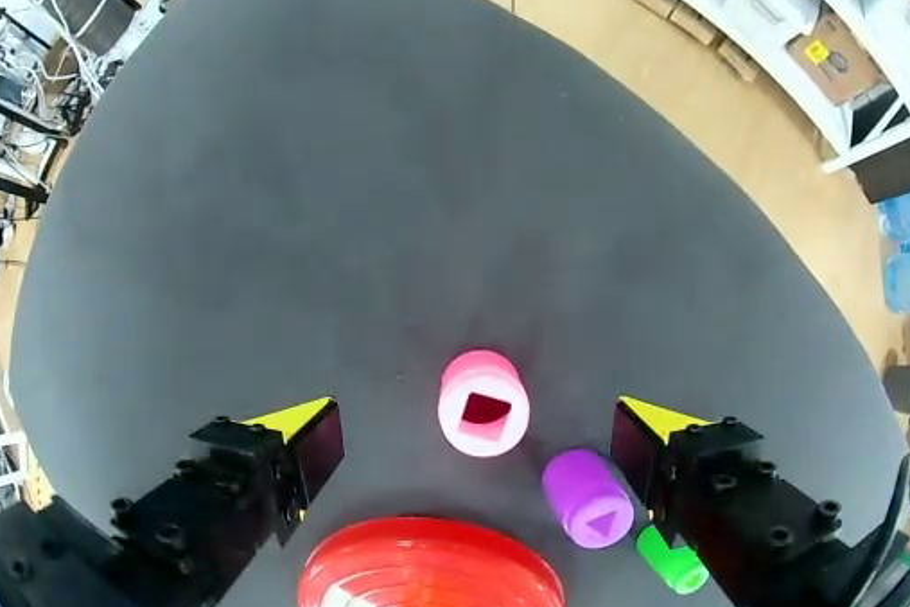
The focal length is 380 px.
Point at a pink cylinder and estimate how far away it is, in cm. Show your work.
Location: (485, 410)
Opposite edges: (438, 403), (528, 403)
Span in the image = 528 - 438 = 90 px
Real span ≈ 3.3 cm
Distance from the camera = focal length * real span / span in the image = 380 * 3.3 / 90 = 13.9 cm
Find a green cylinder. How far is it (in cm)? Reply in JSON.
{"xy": [681, 570], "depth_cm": 13.6}
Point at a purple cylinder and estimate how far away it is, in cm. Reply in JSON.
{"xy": [593, 509], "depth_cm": 13.1}
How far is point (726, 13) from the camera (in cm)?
83.4
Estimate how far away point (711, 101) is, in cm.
98.5
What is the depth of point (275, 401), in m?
0.18
